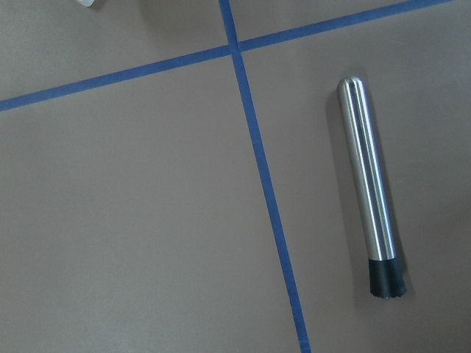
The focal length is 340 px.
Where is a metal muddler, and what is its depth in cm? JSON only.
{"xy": [386, 282], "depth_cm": 32.4}
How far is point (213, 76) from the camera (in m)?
0.334
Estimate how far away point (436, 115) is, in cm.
33.4
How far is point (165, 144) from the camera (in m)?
0.338
